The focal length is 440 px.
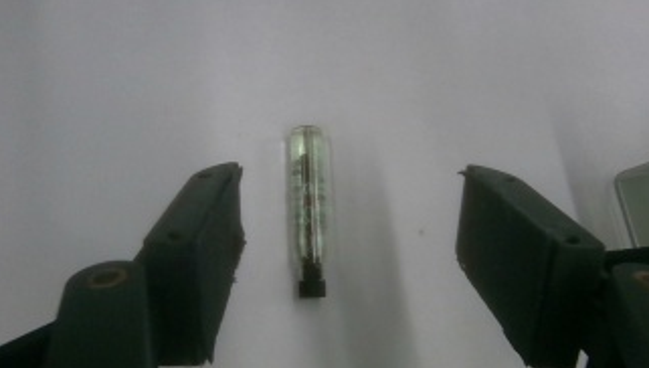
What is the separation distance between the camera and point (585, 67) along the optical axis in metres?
0.159

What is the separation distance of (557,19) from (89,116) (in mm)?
169

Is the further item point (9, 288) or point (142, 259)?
point (9, 288)

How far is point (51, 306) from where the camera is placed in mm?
127

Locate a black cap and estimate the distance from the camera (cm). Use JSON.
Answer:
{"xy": [312, 286], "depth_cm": 13.2}

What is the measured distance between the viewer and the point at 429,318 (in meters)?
0.136

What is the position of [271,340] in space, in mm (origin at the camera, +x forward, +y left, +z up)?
(131, 16, -46)

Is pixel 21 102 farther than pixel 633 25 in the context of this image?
No

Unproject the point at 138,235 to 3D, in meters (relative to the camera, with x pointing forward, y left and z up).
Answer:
(0.134, 0.057, -0.016)

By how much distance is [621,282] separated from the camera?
0.217 ft

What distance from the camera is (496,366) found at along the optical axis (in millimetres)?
135

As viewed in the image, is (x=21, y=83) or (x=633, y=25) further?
(x=633, y=25)

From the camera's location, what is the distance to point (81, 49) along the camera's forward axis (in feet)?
0.473

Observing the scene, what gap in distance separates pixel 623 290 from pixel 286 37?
4.84 inches

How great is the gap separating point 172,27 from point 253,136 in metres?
0.049

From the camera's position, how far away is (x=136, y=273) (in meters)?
0.063

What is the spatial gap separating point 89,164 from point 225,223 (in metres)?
0.077

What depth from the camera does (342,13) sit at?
155 mm
